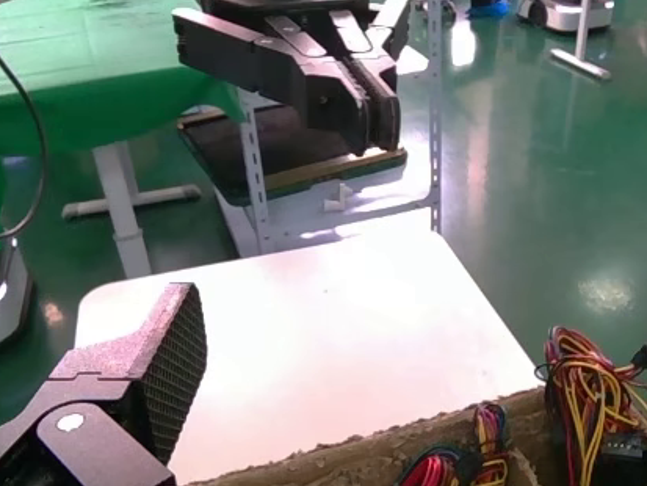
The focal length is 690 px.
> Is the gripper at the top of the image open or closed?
The gripper at the top of the image is closed.
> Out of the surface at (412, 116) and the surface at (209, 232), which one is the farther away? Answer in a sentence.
Of the surface at (412, 116) and the surface at (209, 232), the more remote from the camera is the surface at (412, 116).
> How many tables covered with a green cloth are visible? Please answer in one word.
One
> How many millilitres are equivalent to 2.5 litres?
There are 2,500 millilitres in 2.5 litres.
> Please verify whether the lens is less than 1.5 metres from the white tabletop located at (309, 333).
yep
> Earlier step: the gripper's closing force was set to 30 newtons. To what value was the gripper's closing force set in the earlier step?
The gripper's closing force was set to 30 newtons.
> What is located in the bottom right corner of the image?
A bundle of multicoloured wires
